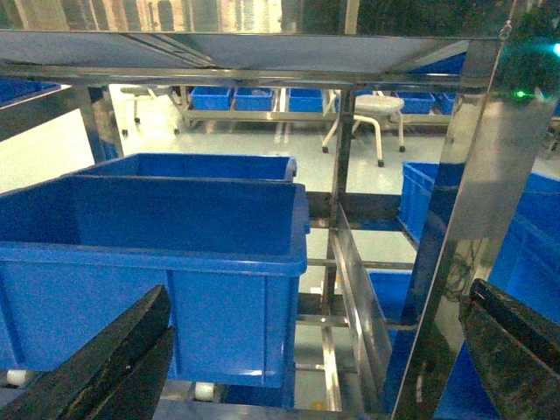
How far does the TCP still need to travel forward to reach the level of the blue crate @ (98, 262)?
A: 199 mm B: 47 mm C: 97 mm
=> A
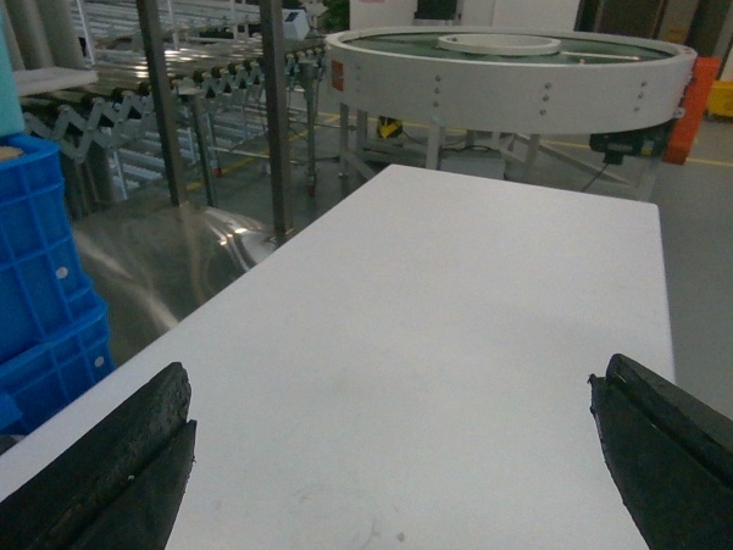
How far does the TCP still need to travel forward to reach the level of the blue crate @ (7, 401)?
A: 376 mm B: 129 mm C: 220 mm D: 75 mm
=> C
